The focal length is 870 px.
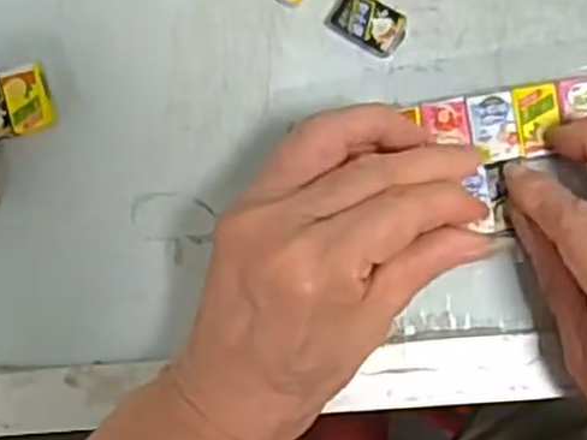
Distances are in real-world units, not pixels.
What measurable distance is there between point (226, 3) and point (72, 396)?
16.5 cm

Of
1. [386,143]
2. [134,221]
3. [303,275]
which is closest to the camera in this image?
[303,275]

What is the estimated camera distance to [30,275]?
34.5 centimetres

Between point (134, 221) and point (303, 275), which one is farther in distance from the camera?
point (134, 221)

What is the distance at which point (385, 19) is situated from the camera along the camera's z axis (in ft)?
1.07

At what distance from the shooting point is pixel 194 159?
1.118 feet

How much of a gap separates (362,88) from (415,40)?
0.090ft

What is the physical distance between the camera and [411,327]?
32.4 cm

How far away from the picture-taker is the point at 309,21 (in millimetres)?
338

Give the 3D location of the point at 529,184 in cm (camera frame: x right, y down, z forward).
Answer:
(8.1, -1.2, 29.5)

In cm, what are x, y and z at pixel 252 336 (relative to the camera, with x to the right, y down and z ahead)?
(-1.3, 3.6, 27.2)

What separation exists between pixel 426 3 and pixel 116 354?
18.1 centimetres

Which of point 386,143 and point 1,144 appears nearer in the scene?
point 386,143

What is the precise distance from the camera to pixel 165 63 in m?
0.34

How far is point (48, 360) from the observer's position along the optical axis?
0.34 m

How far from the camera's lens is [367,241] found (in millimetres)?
264

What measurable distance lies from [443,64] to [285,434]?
15.0cm

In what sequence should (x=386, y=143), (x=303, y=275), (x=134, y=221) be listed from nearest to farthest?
(x=303, y=275), (x=386, y=143), (x=134, y=221)

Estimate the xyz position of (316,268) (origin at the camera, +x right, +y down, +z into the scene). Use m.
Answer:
(0.007, 0.015, 0.259)

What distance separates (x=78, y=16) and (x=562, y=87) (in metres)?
0.19

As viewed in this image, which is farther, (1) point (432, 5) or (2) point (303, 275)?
(1) point (432, 5)

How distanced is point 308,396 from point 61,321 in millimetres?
117

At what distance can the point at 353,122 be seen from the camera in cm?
29.8
